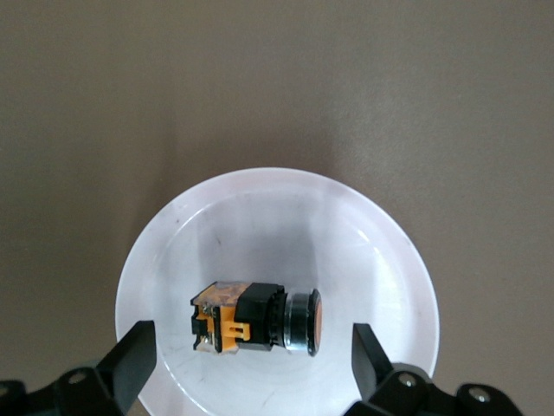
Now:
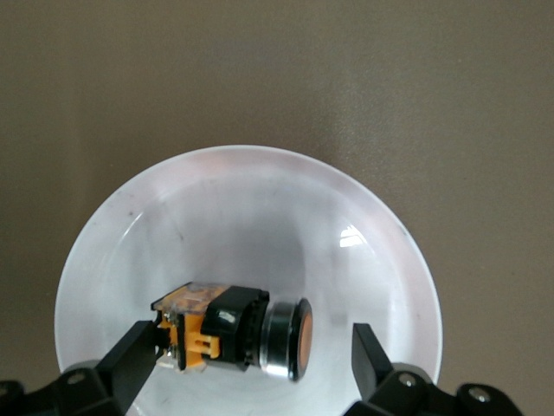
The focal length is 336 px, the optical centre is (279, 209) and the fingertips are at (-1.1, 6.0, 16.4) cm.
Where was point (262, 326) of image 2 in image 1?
[284, 313]
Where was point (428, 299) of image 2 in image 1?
[428, 300]
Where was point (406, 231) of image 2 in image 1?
[410, 242]
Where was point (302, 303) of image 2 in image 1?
[314, 293]
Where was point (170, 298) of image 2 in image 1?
[204, 295]
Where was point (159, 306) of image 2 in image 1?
[197, 301]
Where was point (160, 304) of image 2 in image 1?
[197, 300]
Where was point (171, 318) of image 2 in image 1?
[208, 311]
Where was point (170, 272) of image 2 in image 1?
[209, 270]
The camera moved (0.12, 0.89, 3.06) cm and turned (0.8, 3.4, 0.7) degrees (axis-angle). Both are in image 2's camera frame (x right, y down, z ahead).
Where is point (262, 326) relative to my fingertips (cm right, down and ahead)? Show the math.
Same point in image 1: (284, 313)
Lens distortion: small
Corrected for the turn = (284, 313) rotated by (-0.8, -3.4, -0.7) degrees = (265, 318)
Shift in y = 318 - 326 = -8 px, too small to triangulate
Depth ≈ 13.8 cm
Right of the camera = (x - centre x) × depth / focal length = (262 - 279) × 13.8 / 336 = -0.7 cm
Down from the camera = (y - centre y) × depth / focal length = (326 - 209) × 13.8 / 336 = 4.8 cm
From the fingertips = (right, down, depth) - fingertips = (-0.7, 4.8, 13.8) - (-1.1, 6.0, 16.4) = (0.4, -1.2, -2.6) cm
Between the fingers? maybe
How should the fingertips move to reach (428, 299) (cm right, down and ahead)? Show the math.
Same point in image 1: (428, 300)
Lens distortion: small
Corrected for the turn = (428, 300) rotated by (-0.8, -3.4, -0.7) degrees = (406, 301)
Shift in x = 406 - 428 = -22 px
Pixels from centre = 406 - 279 = 127 px
Depth = (focal length × move right - pixels from centre × move ahead) / shift = (336 × 0.12 - 127 × 3.06) / (-22) = (40.32 - 388.62) / (-22) = -348.3 / (-22) = 15.8 cm
Right of the camera = (x - centre x) × depth / focal length = (428 - 279) × 15.8 / 336 = 7.0 cm
Down from the camera = (y - centre y) × depth / focal length = (299 - 209) × 15.8 / 336 = 4.2 cm
From the fingertips = (right, down, depth) - fingertips = (7.0, 4.2, 15.8) - (-1.1, 6.0, 16.4) = (8.1, -1.8, -0.6) cm
Between the fingers? no
